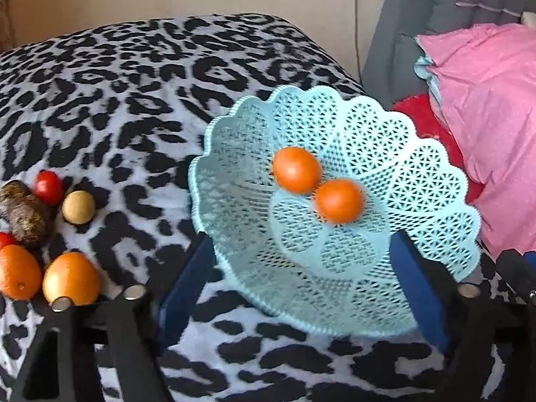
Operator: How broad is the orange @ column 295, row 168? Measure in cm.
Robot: My estimate is 4.1 cm.
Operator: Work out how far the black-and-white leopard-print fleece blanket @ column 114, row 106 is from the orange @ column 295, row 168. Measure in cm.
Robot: It comes to 20.9 cm.
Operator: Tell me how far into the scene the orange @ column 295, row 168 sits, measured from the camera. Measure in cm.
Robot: Approximately 21.9 cm.
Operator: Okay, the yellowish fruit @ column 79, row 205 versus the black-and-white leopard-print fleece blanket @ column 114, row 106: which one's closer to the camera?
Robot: The yellowish fruit, I think.
